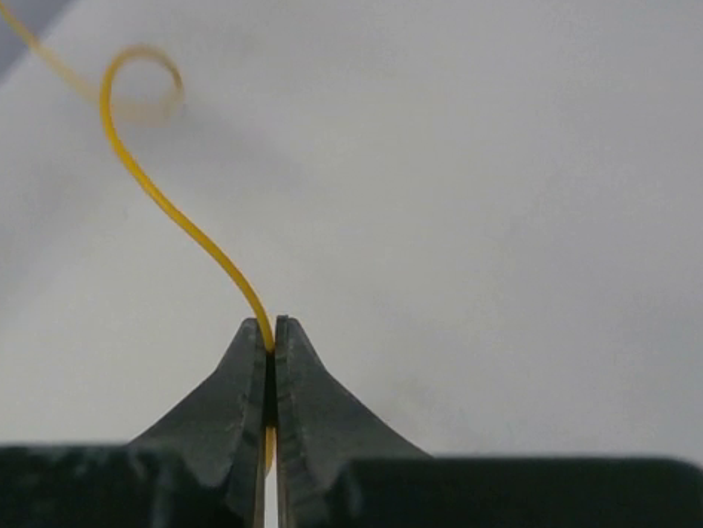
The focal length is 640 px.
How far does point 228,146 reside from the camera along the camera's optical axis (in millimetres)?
572

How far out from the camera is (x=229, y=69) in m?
0.61

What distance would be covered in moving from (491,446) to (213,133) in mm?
360

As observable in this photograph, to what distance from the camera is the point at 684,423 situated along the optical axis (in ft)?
1.30

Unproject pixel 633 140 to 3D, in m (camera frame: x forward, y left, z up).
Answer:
(0.474, -0.197, 0.087)

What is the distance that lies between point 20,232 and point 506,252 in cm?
45.5

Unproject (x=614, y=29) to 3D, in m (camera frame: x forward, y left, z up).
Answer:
(0.516, -0.201, 0.182)

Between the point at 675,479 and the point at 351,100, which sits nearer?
the point at 675,479

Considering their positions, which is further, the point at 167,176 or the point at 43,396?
the point at 167,176

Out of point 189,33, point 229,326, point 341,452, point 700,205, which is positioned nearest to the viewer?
point 341,452

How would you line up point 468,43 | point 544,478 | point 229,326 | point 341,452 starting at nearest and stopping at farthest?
point 544,478, point 341,452, point 229,326, point 468,43

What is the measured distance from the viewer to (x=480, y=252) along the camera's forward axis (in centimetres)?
47.1

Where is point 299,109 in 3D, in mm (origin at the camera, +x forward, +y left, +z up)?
(568, 48, 138)

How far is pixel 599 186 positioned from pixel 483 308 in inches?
4.68

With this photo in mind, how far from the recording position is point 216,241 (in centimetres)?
53.3

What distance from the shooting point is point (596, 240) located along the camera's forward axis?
0.45 m

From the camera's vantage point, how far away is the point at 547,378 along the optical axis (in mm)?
425

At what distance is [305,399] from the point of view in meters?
0.09

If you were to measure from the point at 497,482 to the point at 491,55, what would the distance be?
0.54 meters

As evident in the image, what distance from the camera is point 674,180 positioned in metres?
0.46

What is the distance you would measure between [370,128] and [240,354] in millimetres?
444

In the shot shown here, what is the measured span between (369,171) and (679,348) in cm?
24.8
